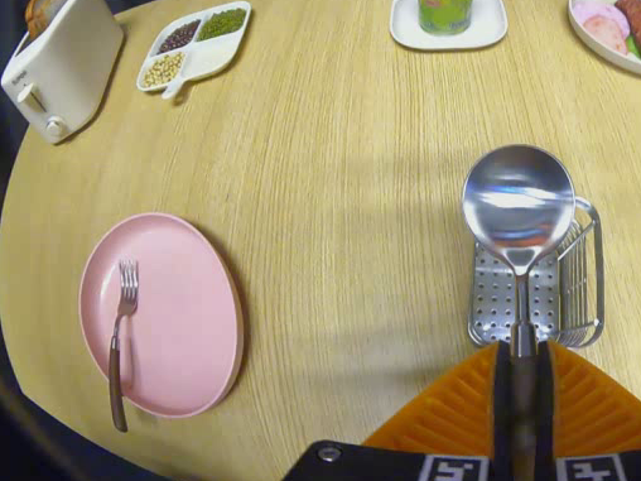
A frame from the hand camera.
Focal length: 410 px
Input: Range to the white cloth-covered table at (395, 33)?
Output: white cloth-covered table not visible
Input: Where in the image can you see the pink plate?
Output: (193, 341)
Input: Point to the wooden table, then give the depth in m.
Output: (338, 125), 0.406 m
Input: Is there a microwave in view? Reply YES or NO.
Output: NO
